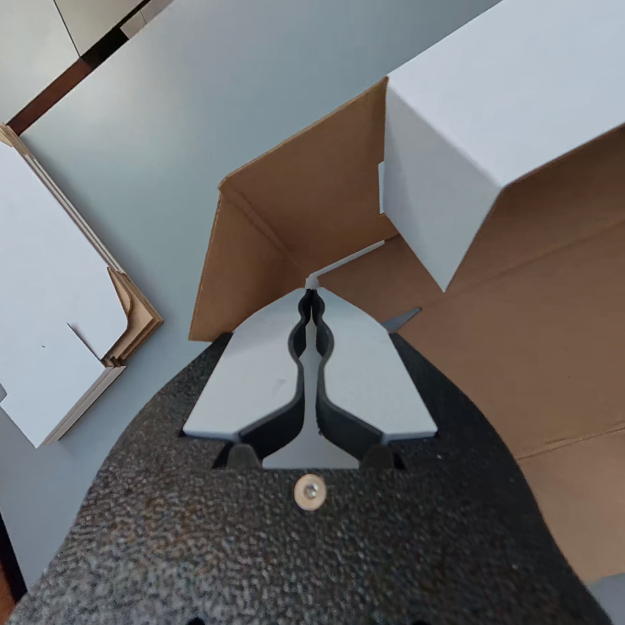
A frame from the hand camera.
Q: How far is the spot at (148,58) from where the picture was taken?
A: The camera is 8.5 in from the spot at (148,58).
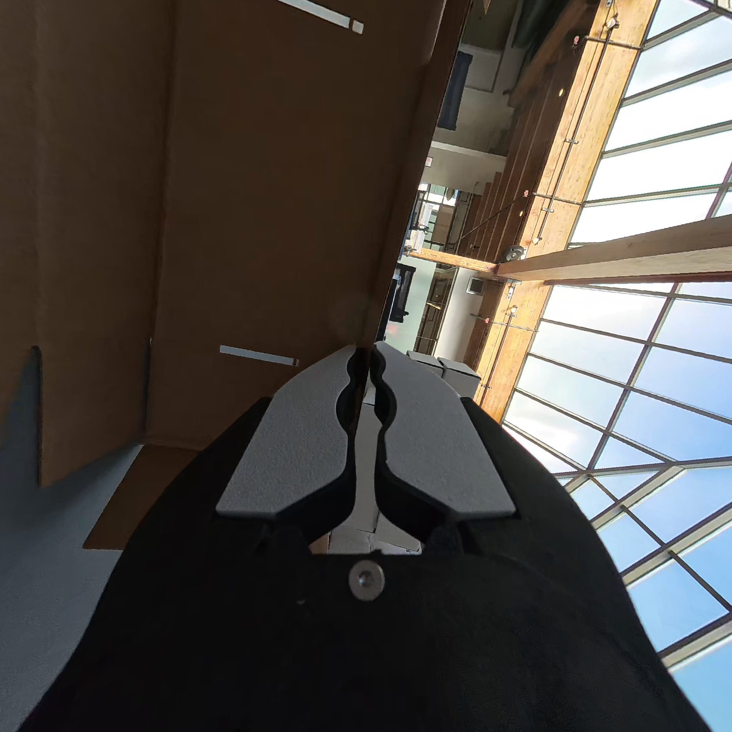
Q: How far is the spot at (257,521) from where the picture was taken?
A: The camera is 2.5 in from the spot at (257,521).
